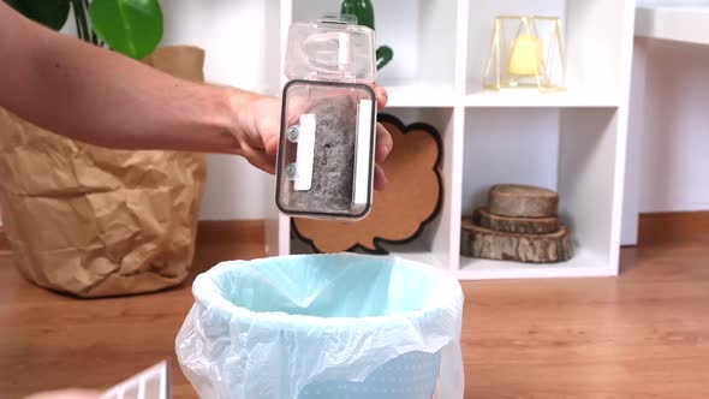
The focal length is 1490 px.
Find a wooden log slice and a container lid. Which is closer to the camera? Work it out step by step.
Wooden log slice: pixel (516, 244), depth ≈ 259.1 cm
Container lid: pixel (331, 51), depth ≈ 166.1 cm
Compare the depths: 166.1 < 259.1
Answer: container lid
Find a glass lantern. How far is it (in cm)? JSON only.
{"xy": [526, 54], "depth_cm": 263.8}
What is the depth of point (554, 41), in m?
2.768
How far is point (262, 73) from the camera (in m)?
2.720
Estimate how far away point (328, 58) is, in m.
1.661
